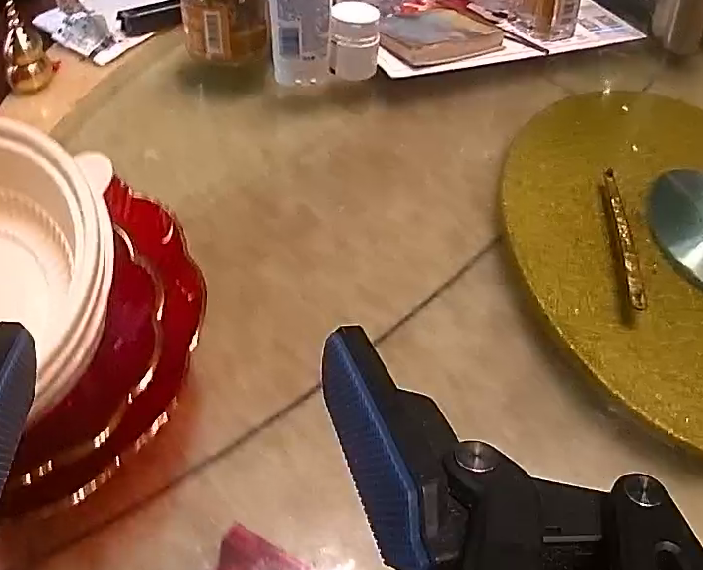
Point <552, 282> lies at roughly 338 mm from the camera.
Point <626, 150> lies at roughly 419 mm from the camera.
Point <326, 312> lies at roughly 340 mm from the camera.
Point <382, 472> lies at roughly 96 mm from the camera.
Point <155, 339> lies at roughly 242 mm from the camera.
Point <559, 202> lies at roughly 379 mm from the camera.
